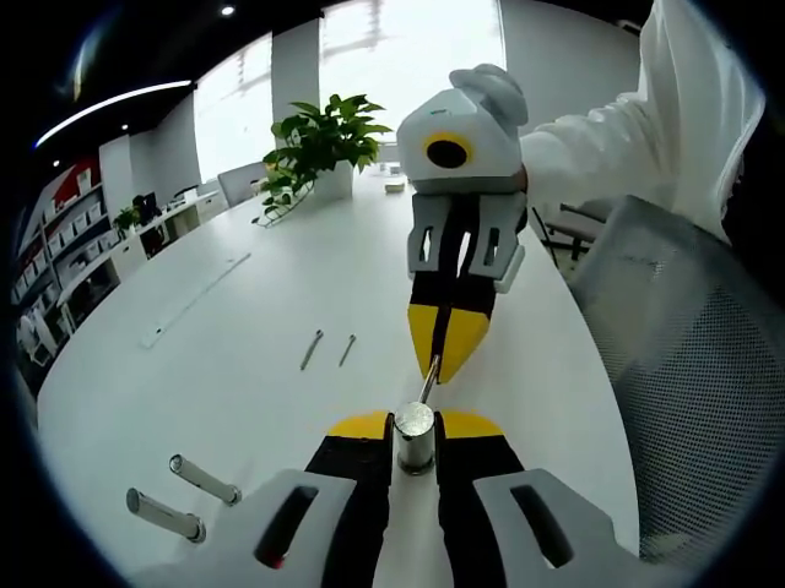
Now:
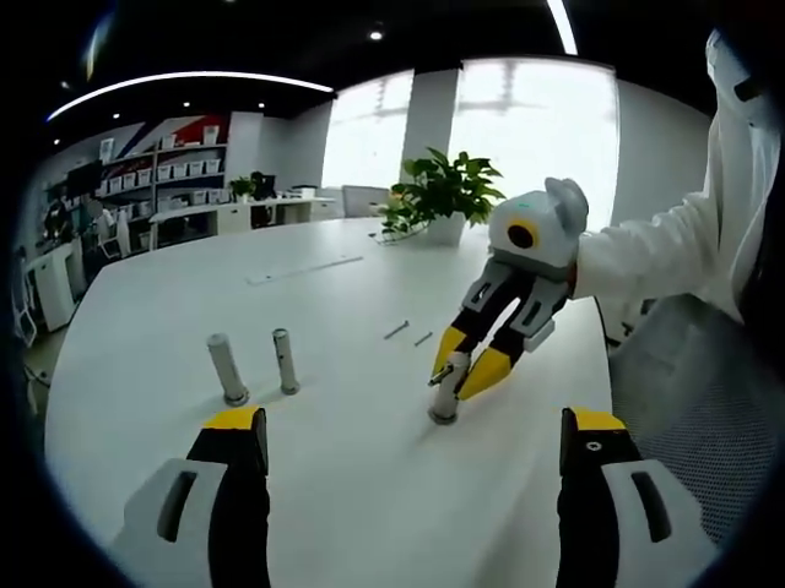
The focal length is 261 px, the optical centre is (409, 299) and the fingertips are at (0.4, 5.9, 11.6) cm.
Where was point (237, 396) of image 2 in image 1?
[193, 533]
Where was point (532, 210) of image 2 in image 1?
[453, 113]
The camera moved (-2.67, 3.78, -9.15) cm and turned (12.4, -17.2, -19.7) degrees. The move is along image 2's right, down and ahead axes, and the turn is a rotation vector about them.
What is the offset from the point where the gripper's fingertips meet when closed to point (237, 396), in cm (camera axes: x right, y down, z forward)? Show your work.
In image 1: (193, 533)
Lens distortion: too large to triangulate
Depth by eye: about 18.2 cm
Right of the camera: about -15.3 cm
Down from the camera: about 8.6 cm
Offset = (right, down, depth) - fingertips = (-15.3, 8.6, 18.2) - (0.4, 5.9, 11.6) = (-15.7, 2.7, 6.6) cm
Between the fingers? no
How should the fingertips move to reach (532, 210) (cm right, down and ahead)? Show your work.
In image 1: (453, 113)
Lens distortion: too large to triangulate
Depth by eye: about 17.4 cm
Right of the camera: about 9.3 cm
Down from the camera: about -6.8 cm
Offset = (right, down, depth) - fingertips = (9.3, -6.8, 17.4) - (0.4, 5.9, 11.6) = (8.9, -12.7, 5.8) cm
Between the fingers? no
